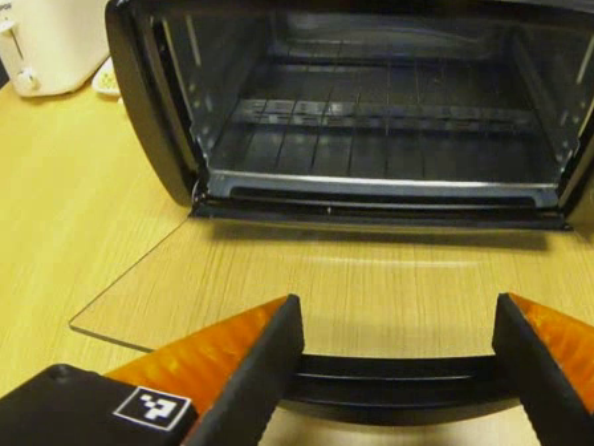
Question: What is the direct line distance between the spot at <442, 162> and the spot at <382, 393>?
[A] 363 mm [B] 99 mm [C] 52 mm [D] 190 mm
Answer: [D]

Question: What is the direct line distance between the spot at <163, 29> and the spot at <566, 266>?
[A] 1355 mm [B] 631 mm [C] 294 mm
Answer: [C]

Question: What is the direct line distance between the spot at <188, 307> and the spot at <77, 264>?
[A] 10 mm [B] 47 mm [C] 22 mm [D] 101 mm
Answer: [D]

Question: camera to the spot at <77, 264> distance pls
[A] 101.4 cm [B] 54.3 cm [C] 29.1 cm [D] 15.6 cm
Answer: [C]

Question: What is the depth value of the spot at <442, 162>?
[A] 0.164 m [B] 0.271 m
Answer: [B]

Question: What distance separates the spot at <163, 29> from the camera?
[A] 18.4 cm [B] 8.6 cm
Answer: [A]

